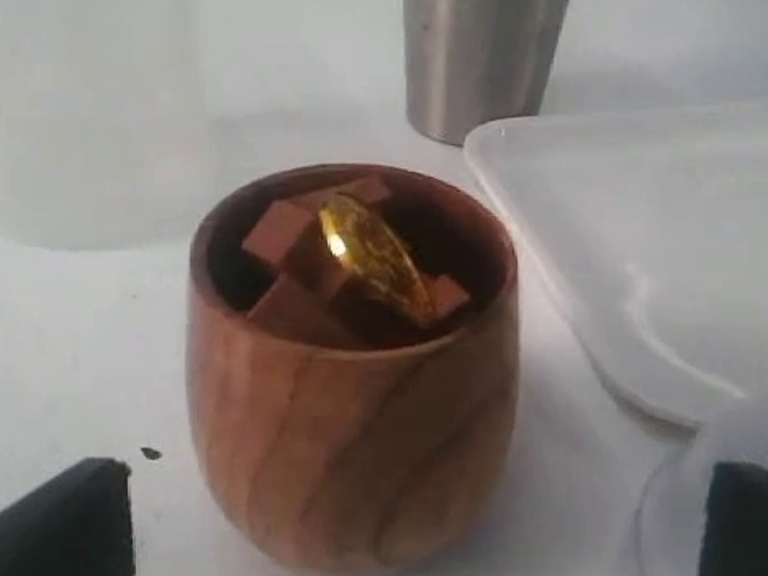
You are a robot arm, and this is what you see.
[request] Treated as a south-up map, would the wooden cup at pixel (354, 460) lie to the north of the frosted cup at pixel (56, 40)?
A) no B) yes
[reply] B) yes
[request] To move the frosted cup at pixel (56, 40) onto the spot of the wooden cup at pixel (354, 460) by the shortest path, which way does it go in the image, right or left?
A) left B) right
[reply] B) right
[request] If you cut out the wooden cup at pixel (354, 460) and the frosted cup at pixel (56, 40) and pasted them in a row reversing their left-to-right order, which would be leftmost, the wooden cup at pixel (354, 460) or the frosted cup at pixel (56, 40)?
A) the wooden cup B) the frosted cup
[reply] A) the wooden cup
